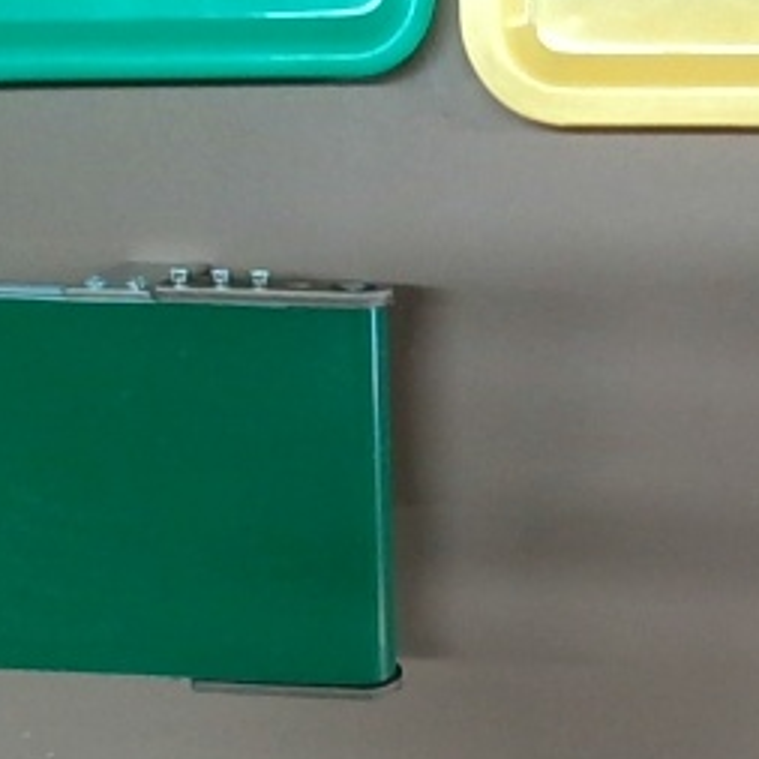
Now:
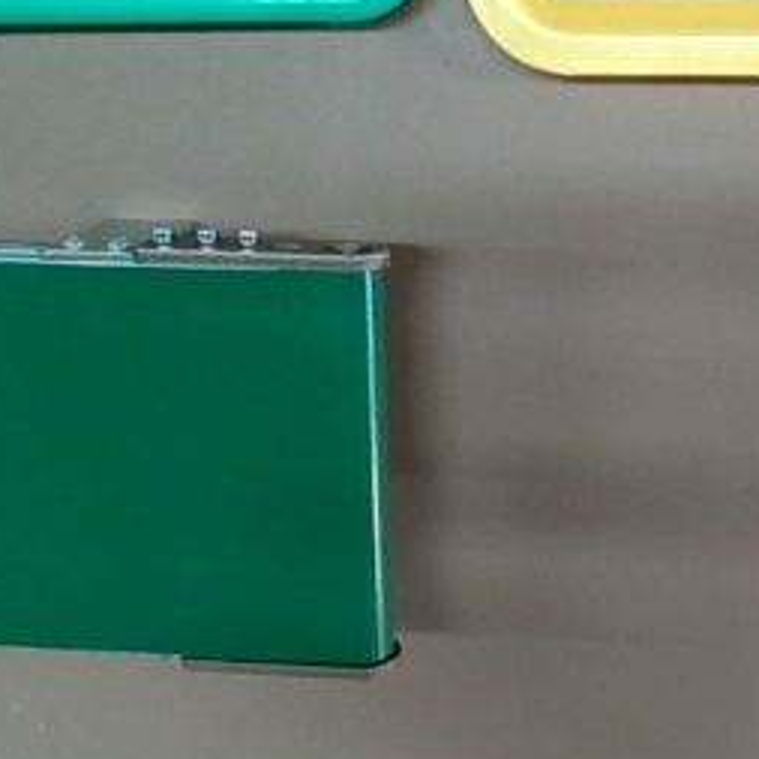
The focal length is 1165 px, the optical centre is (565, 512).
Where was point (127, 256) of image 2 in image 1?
[145, 294]
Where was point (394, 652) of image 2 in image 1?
[396, 674]
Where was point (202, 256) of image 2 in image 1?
[215, 294]
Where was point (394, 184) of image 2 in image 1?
[397, 228]
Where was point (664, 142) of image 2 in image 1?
[652, 188]
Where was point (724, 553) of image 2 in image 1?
[713, 579]
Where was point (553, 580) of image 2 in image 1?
[549, 607]
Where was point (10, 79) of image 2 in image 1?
[35, 131]
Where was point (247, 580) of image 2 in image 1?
[255, 603]
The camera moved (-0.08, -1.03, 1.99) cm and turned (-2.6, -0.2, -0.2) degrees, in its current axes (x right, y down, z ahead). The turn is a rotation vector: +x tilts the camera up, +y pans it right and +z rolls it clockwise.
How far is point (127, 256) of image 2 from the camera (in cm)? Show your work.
Same point in image 1: (145, 294)
Lens distortion: small
With the camera's turn undone = (145, 294) rotated by (2.6, 0.2, 0.2) degrees = (146, 238)
Parallax in x = 146 − 127 = 19 px
Pixels from centre = 146 − 565 = -419 px
Depth = (focal length × move right − pixels from centre × move ahead) ÷ parallax = (1165 × (-0.08) − (-419) × 1.99) ÷ 19 = (-93.2 − (-833.81)) ÷ 19 = 740.61 ÷ 19 = 39.0 cm
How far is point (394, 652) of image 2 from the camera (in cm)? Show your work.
Same point in image 1: (396, 674)
Lens distortion: small
With the camera's turn undone = (396, 674) rotated by (2.6, 0.2, 0.2) degrees = (401, 620)
Parallax in y = 620 − 652 = -32 px
Pixels from centre = 620 − 512 = 108 px
Depth = (focal length × move down − pixels from centre × move ahead) ÷ parallax = (1165 × (-1.03) − 108 × 1.99) ÷ (-32) = (-1199.95 − 214.92) ÷ (-32) = -1414.87 ÷ (-32) = 44.2 cm
